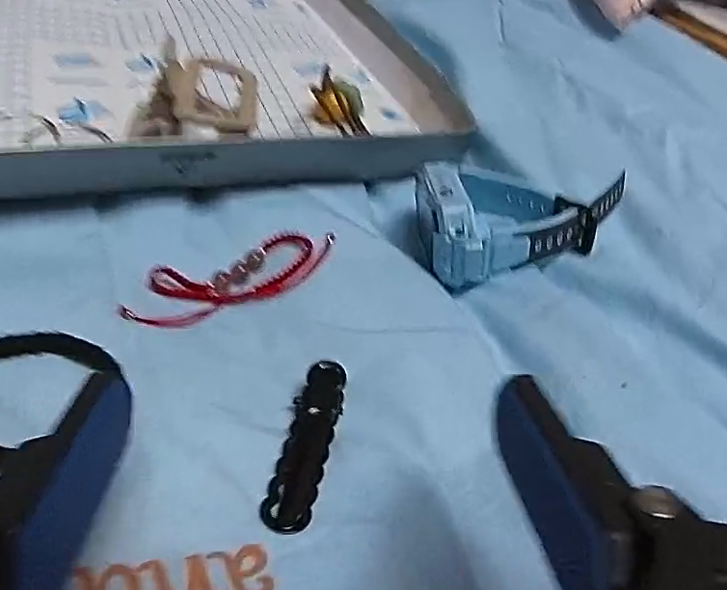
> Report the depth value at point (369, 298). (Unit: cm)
22.0 centimetres
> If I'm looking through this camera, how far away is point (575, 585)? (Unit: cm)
8.1 centimetres
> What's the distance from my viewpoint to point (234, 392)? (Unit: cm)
17.5 centimetres
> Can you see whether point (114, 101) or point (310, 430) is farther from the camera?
Point (114, 101)
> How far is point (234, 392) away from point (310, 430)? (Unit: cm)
2.7 centimetres
